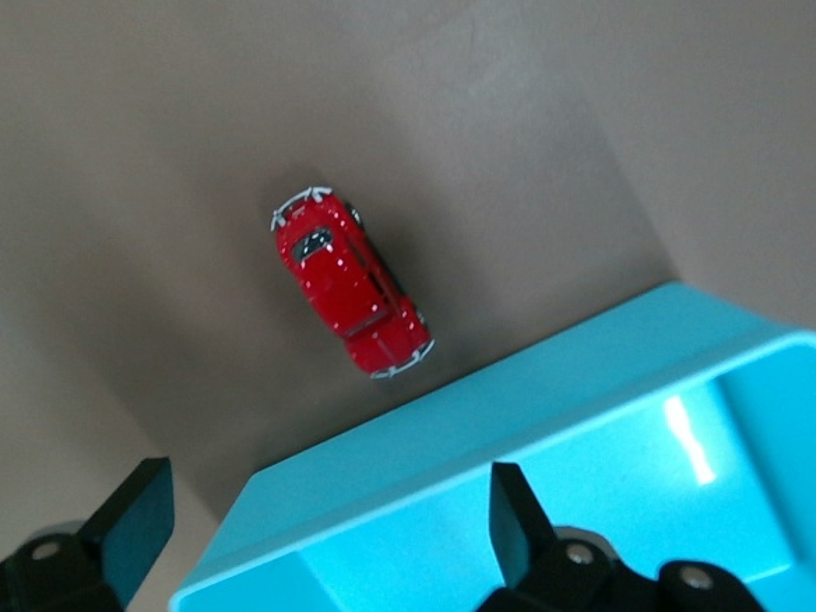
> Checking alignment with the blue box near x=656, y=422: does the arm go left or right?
Right.
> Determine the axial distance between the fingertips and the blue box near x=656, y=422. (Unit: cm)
15.8 centimeters.
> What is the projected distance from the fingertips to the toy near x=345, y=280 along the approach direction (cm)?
12.0 centimeters.
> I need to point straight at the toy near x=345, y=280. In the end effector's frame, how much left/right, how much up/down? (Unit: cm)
Left: 0.2 centimeters, up: 4.6 centimeters.
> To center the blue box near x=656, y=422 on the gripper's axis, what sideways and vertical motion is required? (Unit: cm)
Right: 18.6 centimeters, down: 4.7 centimeters.
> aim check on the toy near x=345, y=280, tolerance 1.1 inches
No.
